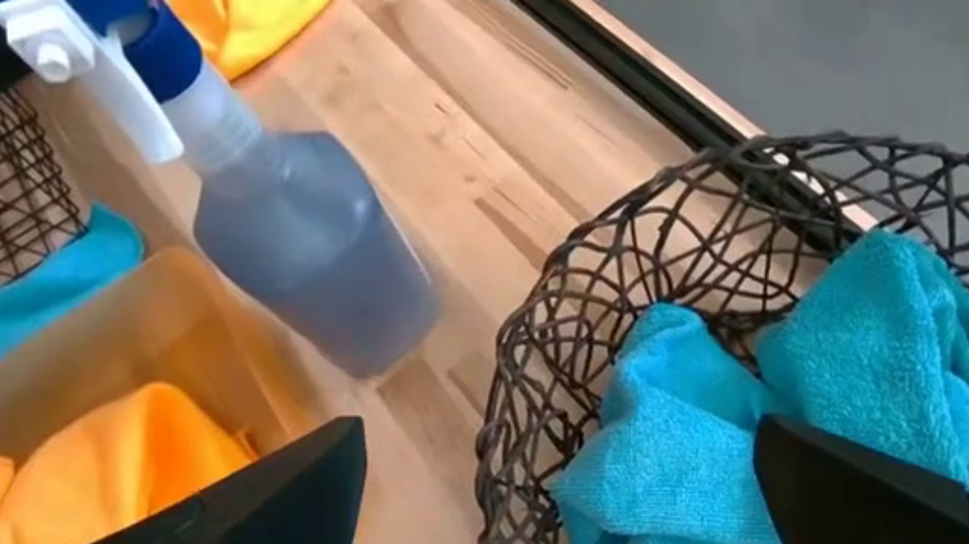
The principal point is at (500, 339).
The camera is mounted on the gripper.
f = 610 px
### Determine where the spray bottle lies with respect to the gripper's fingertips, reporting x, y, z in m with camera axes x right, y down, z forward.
[-0.113, -0.069, 0.181]

